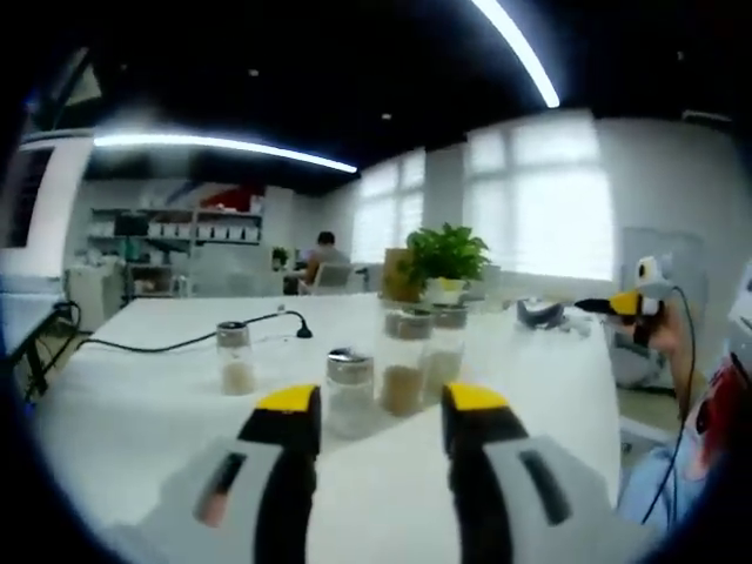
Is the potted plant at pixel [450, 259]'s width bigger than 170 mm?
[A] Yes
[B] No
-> [A]
